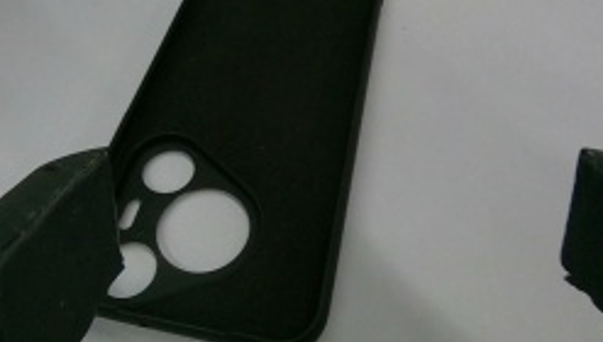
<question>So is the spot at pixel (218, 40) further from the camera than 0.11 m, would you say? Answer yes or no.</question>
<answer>yes</answer>
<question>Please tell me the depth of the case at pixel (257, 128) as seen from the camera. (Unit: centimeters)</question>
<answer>Approximately 19 cm.</answer>
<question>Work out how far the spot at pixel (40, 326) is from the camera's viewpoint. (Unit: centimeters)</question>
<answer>7 cm.</answer>
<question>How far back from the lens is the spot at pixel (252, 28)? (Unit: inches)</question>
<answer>It's 8 in away.</answer>
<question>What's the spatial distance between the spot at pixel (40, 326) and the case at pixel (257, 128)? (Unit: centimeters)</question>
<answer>About 12 cm, straight-line.</answer>
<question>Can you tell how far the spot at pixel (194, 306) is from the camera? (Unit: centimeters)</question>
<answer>That's 15 cm.</answer>
